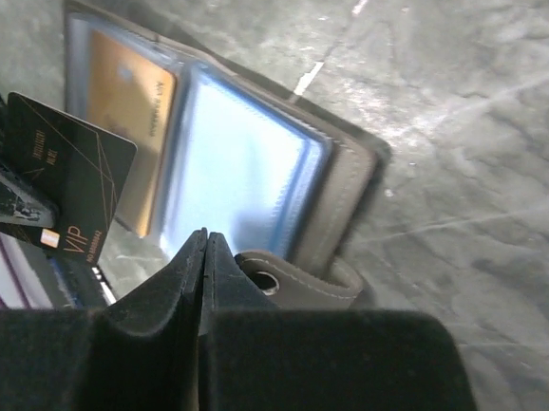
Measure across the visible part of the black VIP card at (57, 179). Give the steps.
Real span: about 5.0 cm
Edges: (8, 162), (117, 201)
Span in the image = sqrt((117 - 8)^2 + (201 - 162)^2) = 116 px
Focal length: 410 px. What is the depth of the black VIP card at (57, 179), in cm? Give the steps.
Depth = focal length * real span / span in the image = 410 * 5.0 / 116 = 17.7 cm
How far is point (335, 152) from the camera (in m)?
0.123
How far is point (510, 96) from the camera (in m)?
0.094
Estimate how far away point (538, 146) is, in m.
0.093
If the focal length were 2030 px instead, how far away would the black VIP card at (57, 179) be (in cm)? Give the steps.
Depth = focal length * real span / span in the image = 2030 * 5.0 / 116 = 87.5 cm
